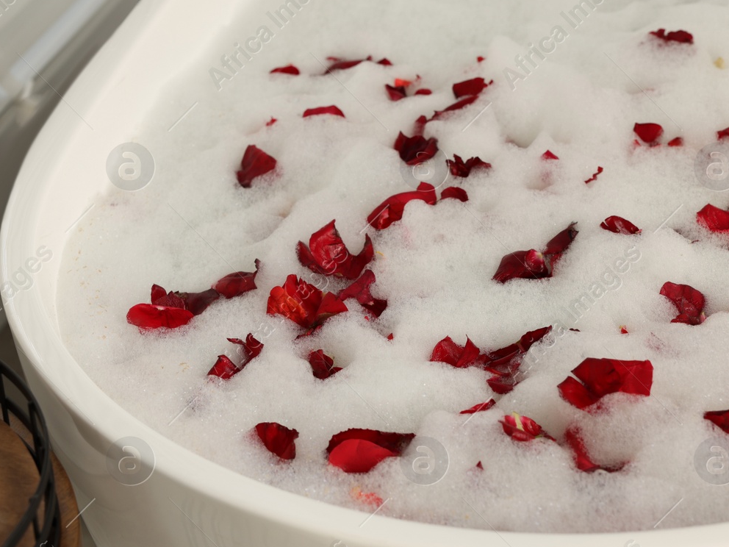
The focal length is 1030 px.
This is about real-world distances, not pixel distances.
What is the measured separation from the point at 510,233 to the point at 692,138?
16.4 inches

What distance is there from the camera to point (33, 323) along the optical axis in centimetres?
118

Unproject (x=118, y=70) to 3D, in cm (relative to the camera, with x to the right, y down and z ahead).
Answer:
(-38, -31, 157)

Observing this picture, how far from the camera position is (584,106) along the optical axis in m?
1.73

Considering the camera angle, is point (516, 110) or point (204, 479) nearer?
point (204, 479)

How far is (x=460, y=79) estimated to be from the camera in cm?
188

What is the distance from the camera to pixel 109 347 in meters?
1.32

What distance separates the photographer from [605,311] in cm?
138

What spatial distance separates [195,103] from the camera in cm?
174

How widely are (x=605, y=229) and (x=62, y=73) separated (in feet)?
4.07

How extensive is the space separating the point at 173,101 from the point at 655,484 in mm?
1009

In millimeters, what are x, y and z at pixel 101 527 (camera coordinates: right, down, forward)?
(-327, 316, 1244)

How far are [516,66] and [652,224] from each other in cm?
44

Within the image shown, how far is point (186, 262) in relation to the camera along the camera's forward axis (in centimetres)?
148

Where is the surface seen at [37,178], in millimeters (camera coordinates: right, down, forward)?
(-443, -129, 1364)

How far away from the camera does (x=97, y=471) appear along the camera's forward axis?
1.13m

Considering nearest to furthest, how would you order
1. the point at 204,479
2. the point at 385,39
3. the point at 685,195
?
the point at 204,479 → the point at 685,195 → the point at 385,39

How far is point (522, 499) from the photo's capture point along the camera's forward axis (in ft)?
3.61

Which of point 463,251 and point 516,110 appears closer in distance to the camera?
point 463,251

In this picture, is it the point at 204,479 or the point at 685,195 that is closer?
the point at 204,479

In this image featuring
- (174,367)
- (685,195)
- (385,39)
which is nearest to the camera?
(174,367)

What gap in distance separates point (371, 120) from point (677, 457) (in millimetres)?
831

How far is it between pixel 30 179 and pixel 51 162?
4cm
